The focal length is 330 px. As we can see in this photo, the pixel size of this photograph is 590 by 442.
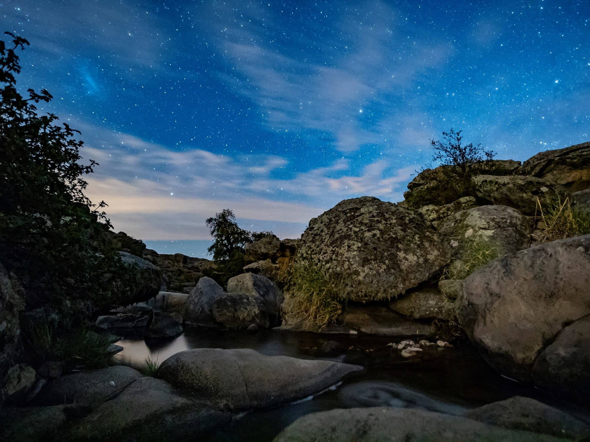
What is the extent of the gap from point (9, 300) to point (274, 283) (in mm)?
10003

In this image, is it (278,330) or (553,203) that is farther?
(278,330)

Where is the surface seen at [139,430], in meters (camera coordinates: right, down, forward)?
(-1.75, 2.37, 3.78)

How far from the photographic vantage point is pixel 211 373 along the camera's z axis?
4.89 m

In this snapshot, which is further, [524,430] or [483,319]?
[483,319]

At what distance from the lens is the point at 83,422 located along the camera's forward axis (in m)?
3.85

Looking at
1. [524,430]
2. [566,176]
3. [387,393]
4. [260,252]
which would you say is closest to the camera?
[524,430]

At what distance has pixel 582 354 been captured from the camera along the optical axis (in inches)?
170

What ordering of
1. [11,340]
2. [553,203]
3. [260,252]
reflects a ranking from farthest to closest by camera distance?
[260,252] > [553,203] > [11,340]

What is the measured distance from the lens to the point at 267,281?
13275 millimetres

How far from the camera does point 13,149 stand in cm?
457

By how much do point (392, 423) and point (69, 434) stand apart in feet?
11.2

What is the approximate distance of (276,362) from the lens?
5.36m

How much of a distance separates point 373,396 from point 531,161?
10.7 m

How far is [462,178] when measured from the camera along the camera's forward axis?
1315 cm

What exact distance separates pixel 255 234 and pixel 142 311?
29.9ft

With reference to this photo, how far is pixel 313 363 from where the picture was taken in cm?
566

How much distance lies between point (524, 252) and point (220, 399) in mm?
5451

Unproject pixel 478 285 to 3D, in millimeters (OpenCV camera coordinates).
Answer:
(3253, 1150, 5799)

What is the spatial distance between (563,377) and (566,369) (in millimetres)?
130

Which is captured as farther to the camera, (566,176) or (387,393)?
(566,176)

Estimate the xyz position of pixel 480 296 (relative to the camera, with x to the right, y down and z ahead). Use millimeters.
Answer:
(3221, 1310, 5678)

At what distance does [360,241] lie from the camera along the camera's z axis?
31.1 feet
